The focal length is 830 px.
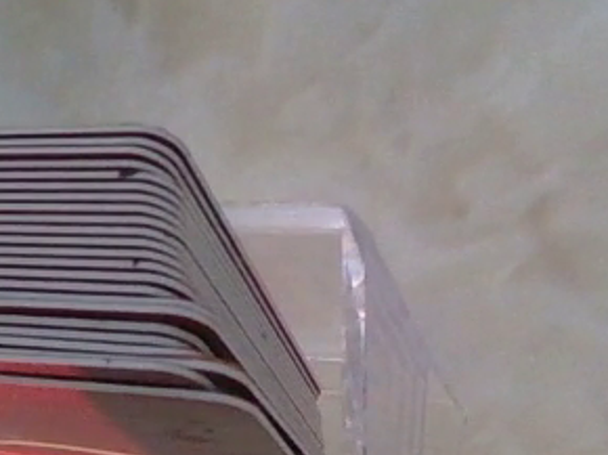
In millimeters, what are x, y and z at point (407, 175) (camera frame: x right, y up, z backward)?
(24, 12, -191)

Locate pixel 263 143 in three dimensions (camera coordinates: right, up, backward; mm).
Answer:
(-10, 20, -205)

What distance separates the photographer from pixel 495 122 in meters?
0.186

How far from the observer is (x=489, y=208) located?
183 millimetres

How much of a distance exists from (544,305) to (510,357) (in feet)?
0.044

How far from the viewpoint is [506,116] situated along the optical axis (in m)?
0.185

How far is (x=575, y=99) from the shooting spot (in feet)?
0.592

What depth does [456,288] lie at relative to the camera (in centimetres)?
18.3

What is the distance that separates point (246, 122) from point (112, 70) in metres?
0.042

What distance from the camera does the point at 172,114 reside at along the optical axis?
0.215 metres

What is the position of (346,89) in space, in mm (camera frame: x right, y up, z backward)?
(10, 33, -199)

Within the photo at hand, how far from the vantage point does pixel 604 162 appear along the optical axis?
17.6 cm

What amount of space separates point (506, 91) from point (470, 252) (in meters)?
0.037

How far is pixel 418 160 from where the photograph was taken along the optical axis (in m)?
0.191

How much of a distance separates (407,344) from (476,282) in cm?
2.1

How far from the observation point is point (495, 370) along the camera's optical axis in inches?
6.99
